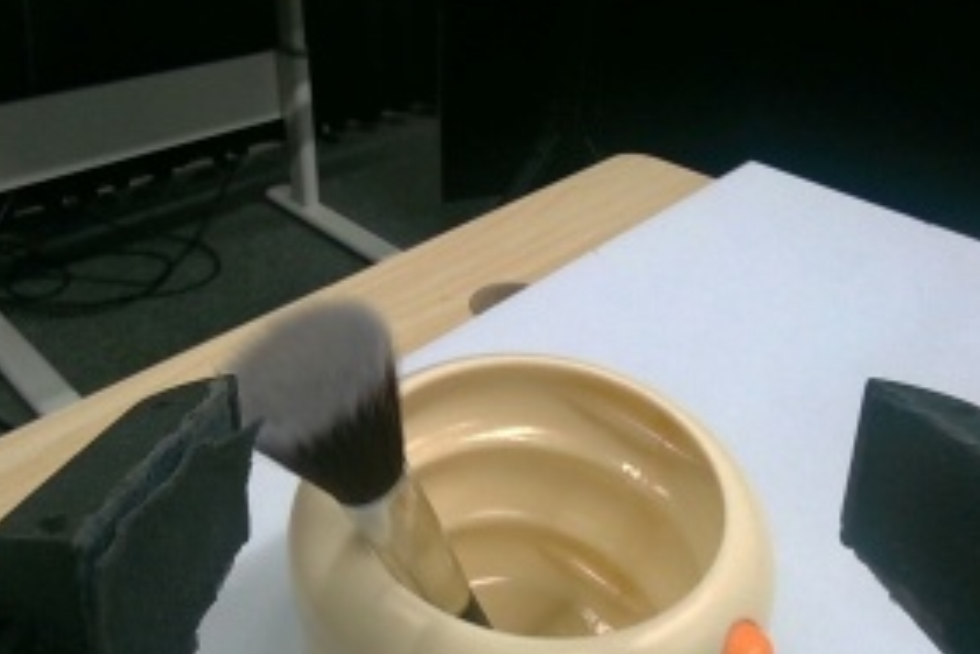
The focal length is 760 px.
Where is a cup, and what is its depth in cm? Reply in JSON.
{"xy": [561, 648], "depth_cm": 13.1}
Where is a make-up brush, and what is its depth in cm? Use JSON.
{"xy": [323, 407], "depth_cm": 9.7}
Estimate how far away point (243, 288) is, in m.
1.61
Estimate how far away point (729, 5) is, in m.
1.02
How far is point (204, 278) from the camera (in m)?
1.64
